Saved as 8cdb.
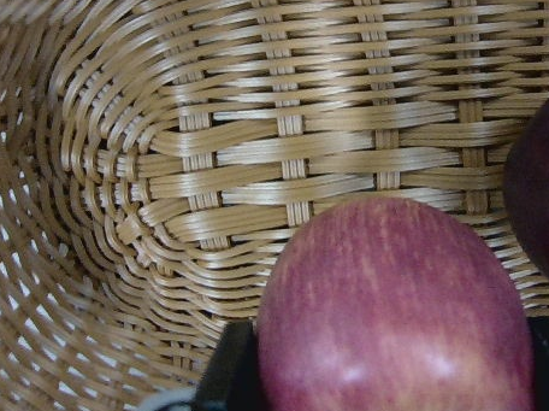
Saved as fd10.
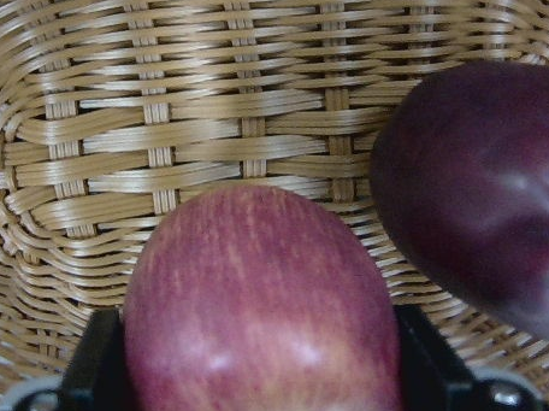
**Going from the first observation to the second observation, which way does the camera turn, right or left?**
Right

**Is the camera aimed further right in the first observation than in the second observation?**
No

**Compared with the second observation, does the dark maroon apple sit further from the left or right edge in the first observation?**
Left

